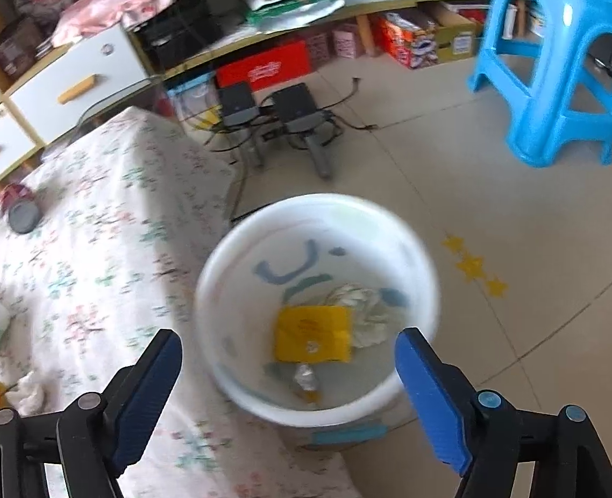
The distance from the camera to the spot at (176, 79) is 31 inches.
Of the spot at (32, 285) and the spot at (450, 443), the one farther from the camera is the spot at (32, 285).
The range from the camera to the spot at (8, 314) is 10 inches.
